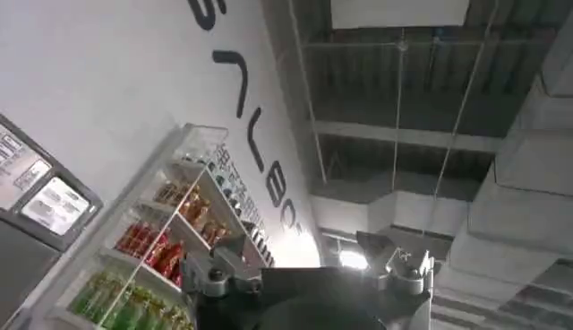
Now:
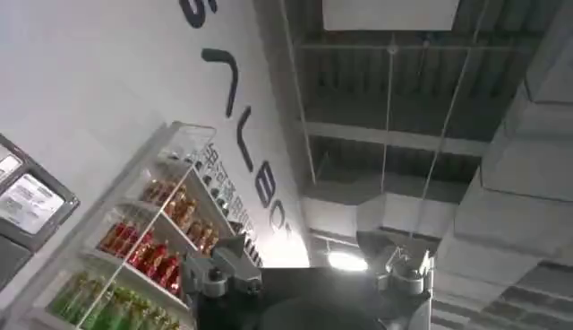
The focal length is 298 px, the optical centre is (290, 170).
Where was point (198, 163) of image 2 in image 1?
[211, 164]
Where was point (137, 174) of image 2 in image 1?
[152, 175]
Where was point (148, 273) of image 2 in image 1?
[164, 272]
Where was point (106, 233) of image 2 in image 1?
[123, 234]
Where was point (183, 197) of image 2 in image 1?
[196, 198]
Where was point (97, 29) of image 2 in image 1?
[111, 34]
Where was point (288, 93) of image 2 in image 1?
[298, 93]
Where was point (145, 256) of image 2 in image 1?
[161, 256]
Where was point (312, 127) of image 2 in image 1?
[321, 126]
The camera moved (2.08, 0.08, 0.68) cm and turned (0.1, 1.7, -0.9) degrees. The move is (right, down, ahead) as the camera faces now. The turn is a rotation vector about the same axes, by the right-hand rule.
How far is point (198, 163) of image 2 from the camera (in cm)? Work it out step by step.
Same point in image 1: (211, 164)
Lens distortion: small
Without the rotation = (211, 164) rotated by (-0.1, -1.7, 0.9) degrees = (202, 163)
Disparity in x = 202 - 198 = 4 px, too small to triangulate
Estimated depth ≈ 192.6 cm
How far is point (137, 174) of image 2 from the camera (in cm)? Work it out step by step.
Same point in image 1: (152, 175)
Lens distortion: small
Without the rotation = (152, 175) rotated by (-0.1, -1.7, 0.9) degrees = (141, 173)
Disparity in x = 141 - 137 = 4 px, too small to triangulate
Estimated depth ≈ 181.6 cm
